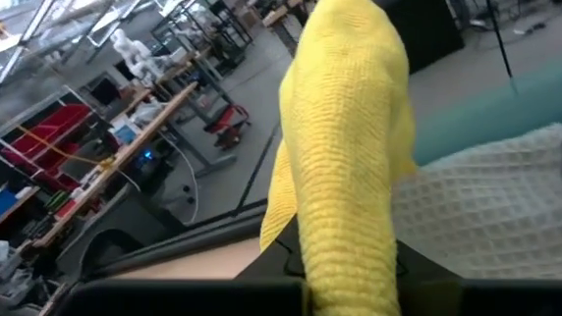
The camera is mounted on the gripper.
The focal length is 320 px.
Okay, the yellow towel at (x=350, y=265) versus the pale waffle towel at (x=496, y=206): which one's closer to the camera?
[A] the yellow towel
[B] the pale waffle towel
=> [A] the yellow towel
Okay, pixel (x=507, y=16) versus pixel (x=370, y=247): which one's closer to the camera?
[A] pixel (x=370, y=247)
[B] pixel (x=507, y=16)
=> [A] pixel (x=370, y=247)
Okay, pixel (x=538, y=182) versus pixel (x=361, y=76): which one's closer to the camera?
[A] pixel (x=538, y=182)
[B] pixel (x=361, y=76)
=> [B] pixel (x=361, y=76)
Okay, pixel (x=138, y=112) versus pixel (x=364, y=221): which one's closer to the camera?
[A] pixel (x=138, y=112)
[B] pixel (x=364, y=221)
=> [B] pixel (x=364, y=221)
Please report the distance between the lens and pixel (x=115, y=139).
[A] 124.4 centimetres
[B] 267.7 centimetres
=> [B] 267.7 centimetres
